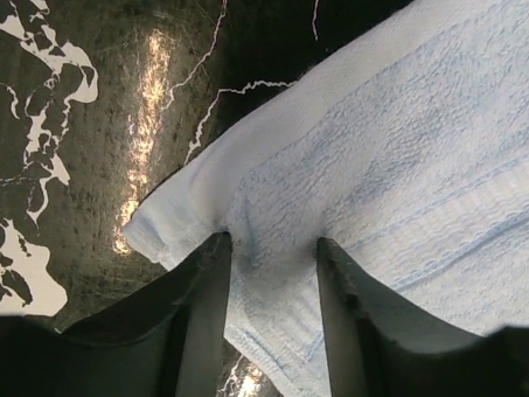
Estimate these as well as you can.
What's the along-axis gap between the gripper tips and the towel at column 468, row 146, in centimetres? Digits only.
1.8

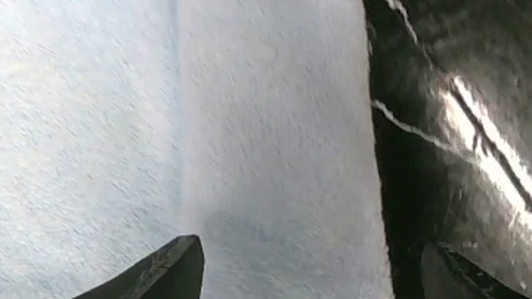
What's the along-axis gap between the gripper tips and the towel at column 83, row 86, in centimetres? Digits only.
6.9

